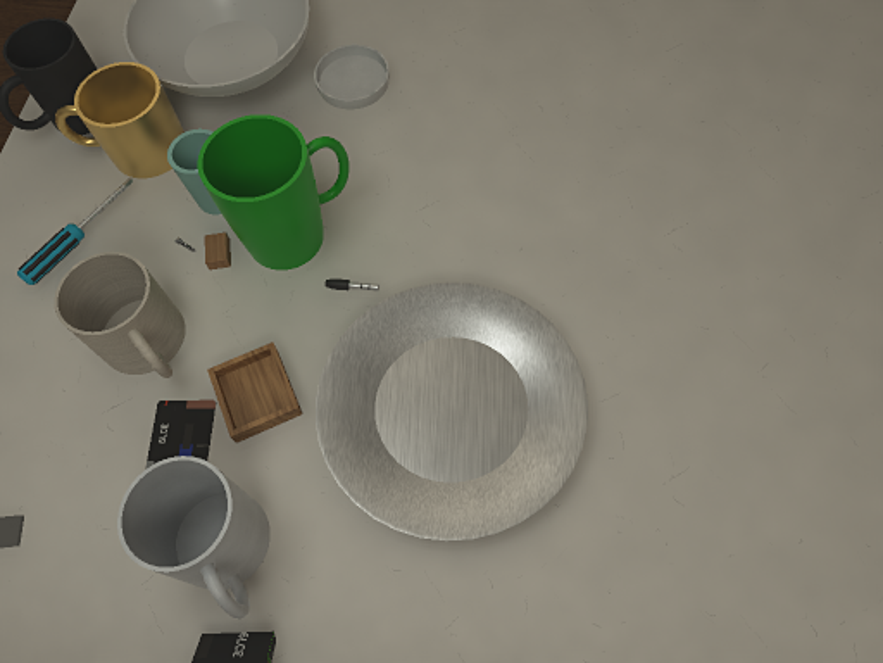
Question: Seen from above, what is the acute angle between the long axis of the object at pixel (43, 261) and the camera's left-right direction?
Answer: 54°

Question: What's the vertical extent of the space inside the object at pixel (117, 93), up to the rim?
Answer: 0.08 m

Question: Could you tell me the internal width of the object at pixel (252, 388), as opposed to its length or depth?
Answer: 0.05 m

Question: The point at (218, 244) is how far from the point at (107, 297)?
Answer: 0.11 m

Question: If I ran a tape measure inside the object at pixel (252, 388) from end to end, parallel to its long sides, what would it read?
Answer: 0.06 m

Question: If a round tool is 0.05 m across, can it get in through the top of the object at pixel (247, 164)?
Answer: yes

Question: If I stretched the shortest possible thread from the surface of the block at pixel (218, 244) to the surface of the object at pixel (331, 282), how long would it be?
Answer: 0.10 m

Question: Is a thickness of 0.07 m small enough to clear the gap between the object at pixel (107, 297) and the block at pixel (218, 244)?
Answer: no

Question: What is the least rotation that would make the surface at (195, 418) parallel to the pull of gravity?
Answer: 90°

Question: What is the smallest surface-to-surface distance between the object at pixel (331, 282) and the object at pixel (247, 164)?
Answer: 0.03 m

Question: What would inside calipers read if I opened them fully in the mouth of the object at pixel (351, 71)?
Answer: 0.08 m

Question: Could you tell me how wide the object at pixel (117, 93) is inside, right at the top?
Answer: 0.08 m

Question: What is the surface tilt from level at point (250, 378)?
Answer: 0°

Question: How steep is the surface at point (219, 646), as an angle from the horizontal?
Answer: 38°

